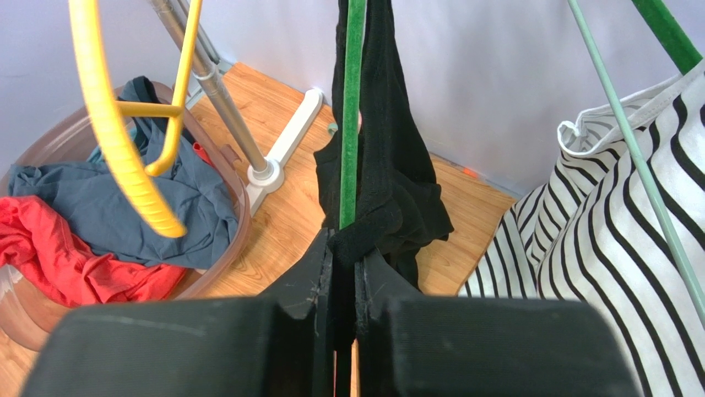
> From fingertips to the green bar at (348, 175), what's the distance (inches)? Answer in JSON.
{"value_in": 1.6}
